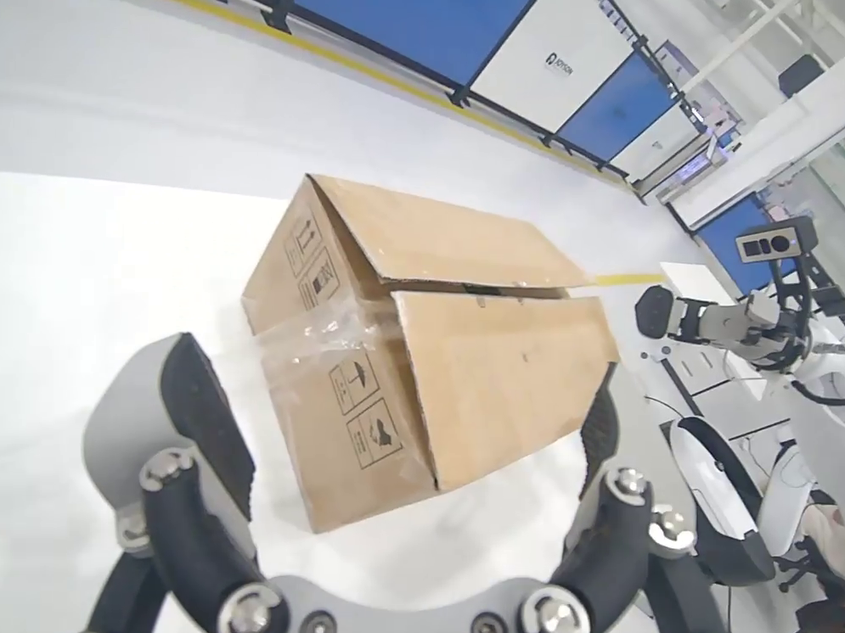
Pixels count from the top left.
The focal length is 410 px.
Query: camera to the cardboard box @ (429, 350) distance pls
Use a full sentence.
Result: The distance between the lens and the cardboard box @ (429, 350) is 248 millimeters.
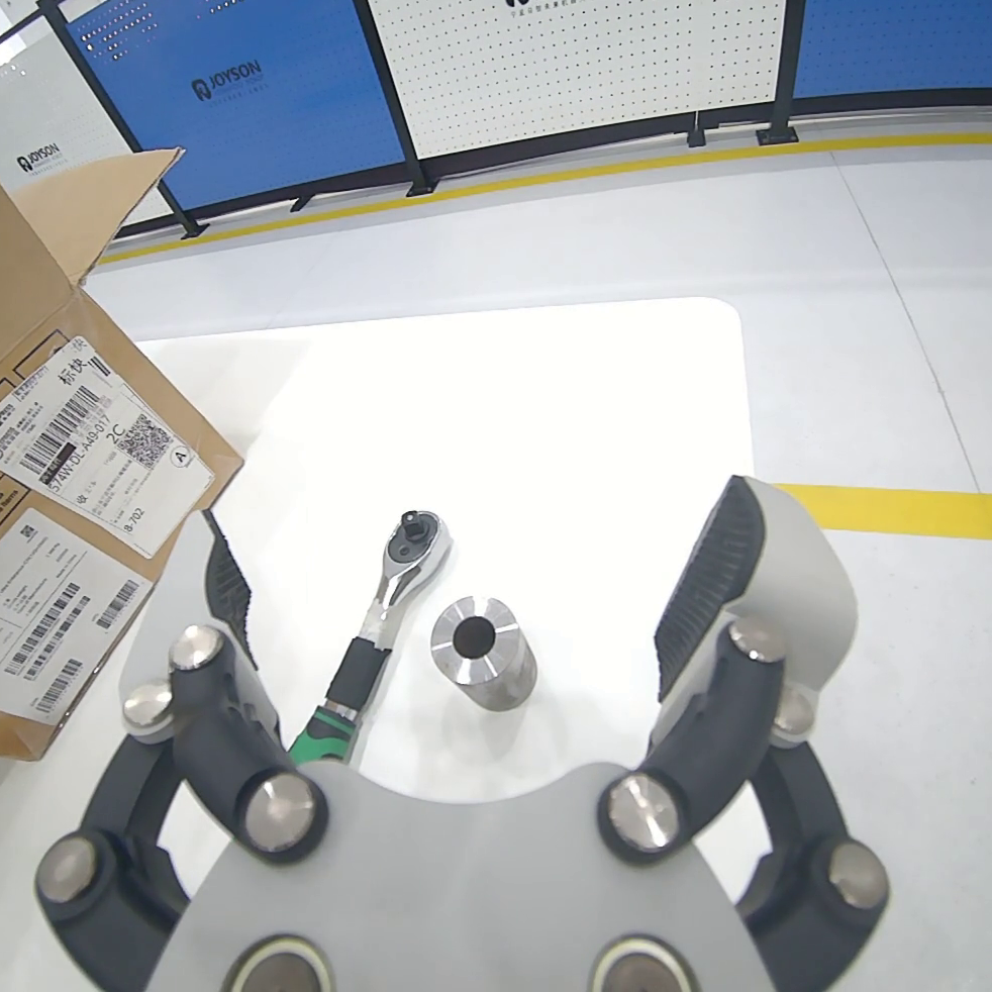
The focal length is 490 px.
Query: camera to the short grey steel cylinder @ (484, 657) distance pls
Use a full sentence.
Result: The distance between the lens and the short grey steel cylinder @ (484, 657) is 200 millimeters.
